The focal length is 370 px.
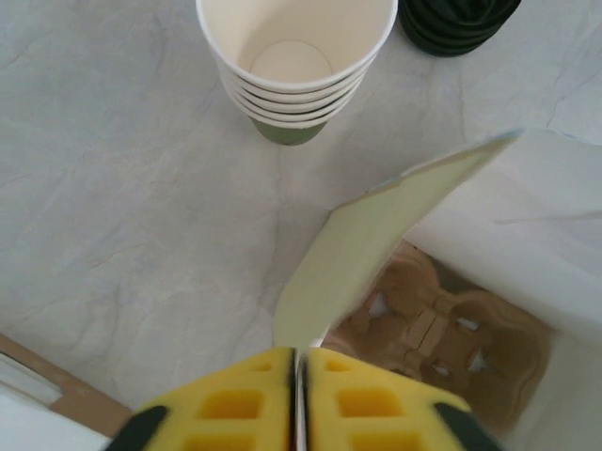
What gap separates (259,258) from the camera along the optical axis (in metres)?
0.328

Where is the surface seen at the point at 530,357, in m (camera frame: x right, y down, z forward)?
(0.171, 0.096, 0.267)

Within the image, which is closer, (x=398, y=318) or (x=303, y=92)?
(x=303, y=92)

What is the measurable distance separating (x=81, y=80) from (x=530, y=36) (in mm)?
410

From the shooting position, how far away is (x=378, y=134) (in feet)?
1.093

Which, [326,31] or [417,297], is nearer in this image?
[326,31]

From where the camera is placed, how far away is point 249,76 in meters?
0.158

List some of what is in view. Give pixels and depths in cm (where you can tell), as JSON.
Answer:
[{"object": "cardboard cup carrier", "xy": [442, 324], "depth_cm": 30.0}, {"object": "gift bag", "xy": [376, 243]}]

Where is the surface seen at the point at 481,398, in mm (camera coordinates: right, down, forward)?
(144, 134, 283)

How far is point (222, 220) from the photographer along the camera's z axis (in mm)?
327

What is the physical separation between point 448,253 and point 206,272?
0.653 ft

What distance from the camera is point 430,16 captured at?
28.0 cm

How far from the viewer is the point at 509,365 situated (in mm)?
278

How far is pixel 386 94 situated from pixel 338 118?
5.0 cm

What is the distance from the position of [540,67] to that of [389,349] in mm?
294

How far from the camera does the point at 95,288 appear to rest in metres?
0.322

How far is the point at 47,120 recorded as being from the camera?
0.322m

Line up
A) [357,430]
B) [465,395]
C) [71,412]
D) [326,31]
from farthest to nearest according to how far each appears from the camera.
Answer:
[465,395] > [71,412] > [326,31] > [357,430]
